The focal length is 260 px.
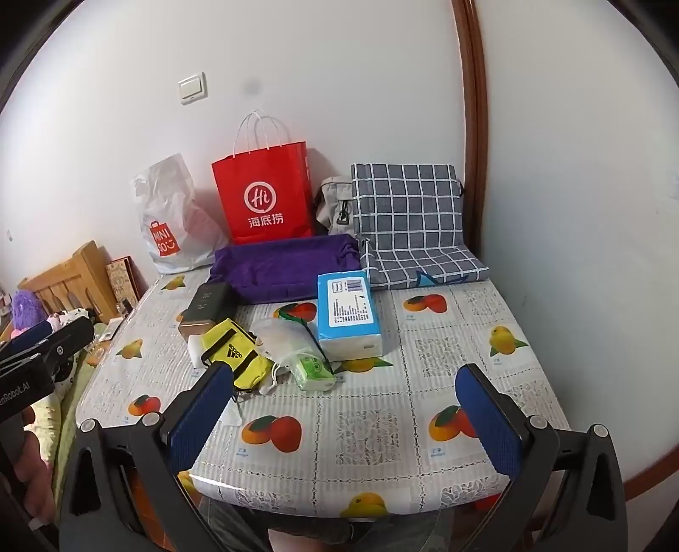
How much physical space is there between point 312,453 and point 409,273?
374 mm

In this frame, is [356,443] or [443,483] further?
[356,443]

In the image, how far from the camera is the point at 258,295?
502mm

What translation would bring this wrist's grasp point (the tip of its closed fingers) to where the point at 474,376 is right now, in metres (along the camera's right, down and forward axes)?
(0.049, -0.002, -0.040)

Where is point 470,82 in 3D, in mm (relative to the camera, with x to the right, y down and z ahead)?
(352, -580, 498)

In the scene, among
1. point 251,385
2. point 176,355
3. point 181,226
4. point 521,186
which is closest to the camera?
point 251,385

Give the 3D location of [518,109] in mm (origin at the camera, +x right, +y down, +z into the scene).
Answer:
(409, -423, 405)

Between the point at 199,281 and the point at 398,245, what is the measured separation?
51.4 cm

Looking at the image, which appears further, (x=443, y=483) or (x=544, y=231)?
(x=544, y=231)

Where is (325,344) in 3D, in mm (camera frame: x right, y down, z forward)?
(-27, 78, 363)

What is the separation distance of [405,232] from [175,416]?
593mm

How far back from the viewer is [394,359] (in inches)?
15.14

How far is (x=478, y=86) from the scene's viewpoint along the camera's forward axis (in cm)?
49.6

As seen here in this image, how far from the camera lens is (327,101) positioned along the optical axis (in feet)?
1.889

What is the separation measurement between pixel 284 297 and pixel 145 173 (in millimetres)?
471

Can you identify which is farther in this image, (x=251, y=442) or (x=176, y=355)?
(x=176, y=355)

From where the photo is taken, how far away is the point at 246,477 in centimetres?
24.5

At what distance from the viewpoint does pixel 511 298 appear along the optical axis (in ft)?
2.010

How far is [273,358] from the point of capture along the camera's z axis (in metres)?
0.333

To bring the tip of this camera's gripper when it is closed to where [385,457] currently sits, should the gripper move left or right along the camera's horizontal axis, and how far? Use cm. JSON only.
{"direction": "right", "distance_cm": 4.8}

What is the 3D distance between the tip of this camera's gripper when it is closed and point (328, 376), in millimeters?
221

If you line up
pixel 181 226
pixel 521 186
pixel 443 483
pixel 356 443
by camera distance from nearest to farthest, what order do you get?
pixel 443 483
pixel 356 443
pixel 521 186
pixel 181 226

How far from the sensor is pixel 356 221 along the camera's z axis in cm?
58.0

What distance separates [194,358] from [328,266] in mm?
357

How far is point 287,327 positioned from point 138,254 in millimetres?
853

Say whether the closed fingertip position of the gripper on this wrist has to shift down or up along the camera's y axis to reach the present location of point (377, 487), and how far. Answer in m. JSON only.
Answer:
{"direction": "down", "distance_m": 0.190}

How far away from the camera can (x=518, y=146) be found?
457mm
